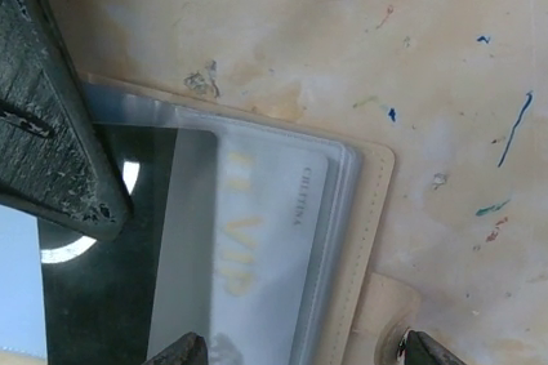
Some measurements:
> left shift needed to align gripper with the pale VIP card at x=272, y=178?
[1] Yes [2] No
[1]
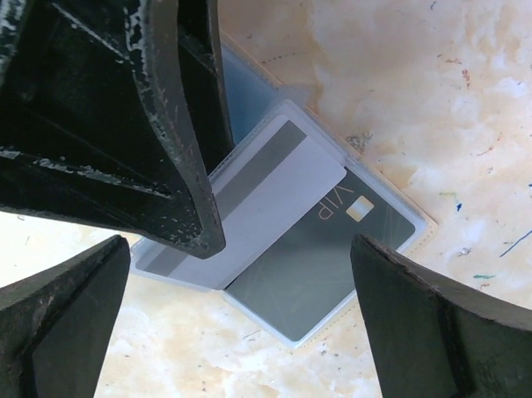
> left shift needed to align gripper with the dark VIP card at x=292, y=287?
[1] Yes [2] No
[2]
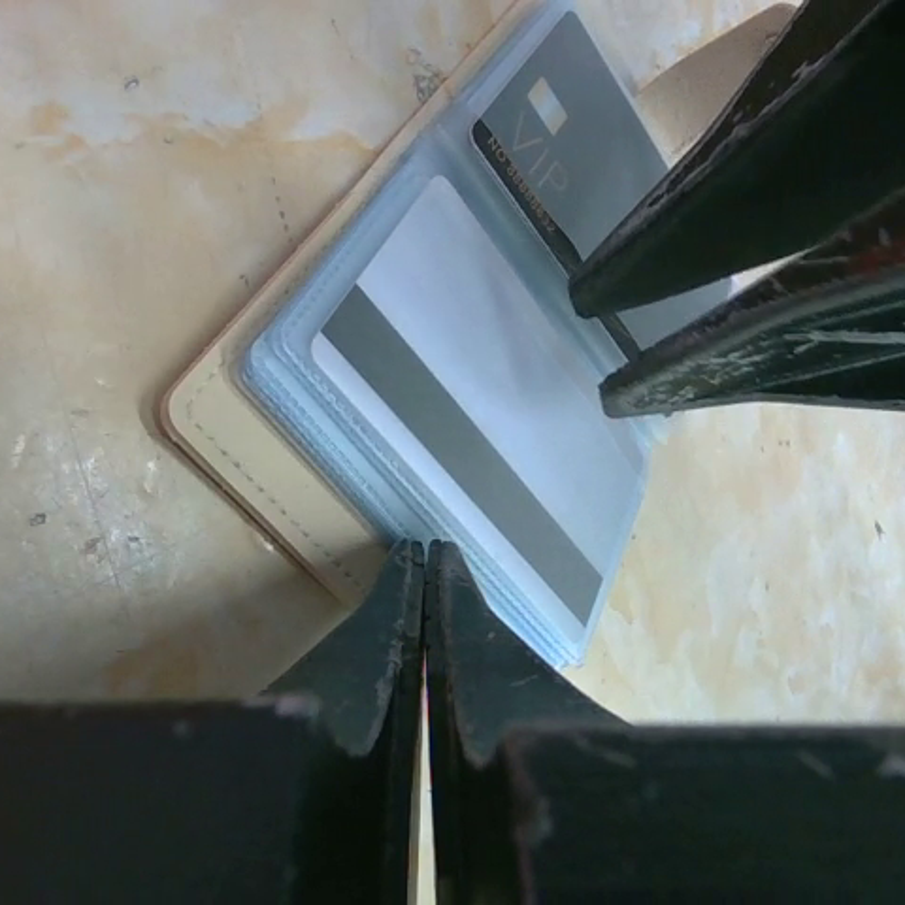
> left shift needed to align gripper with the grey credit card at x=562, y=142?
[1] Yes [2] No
[2]
